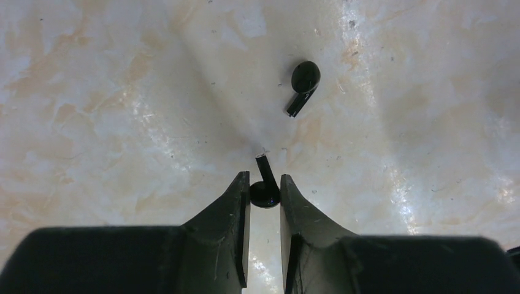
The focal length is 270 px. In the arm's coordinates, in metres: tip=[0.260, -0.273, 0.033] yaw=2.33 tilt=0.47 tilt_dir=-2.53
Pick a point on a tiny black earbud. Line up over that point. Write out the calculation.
Tiny black earbud: pixel (306, 78)
Going straight down, the gripper lands at: (263, 177)
Error right in the picture ~ 0.021 m
Error up in the picture ~ 0.056 m
Picture right, in the arm's axes = (cos(yaw), sin(yaw)) = (cos(2.33), sin(2.33)) = (-0.688, 0.725)
Picture up, in the arm's axes = (-sin(yaw), cos(yaw)) = (-0.725, -0.688)
Move = error right * picture right + error up * picture up = 0.021 * (-0.688, 0.725) + 0.056 * (-0.725, -0.688) = (-0.055, -0.023) m
Goal = tip + move = (0.260, -0.273) + (-0.055, -0.023) = (0.205, -0.296) m
Length of the move = sqrt((-0.055)**2 + (-0.023)**2) = 0.060 m
Lined up already (within 0.02 m)? 0.060 >= 0.02, so no
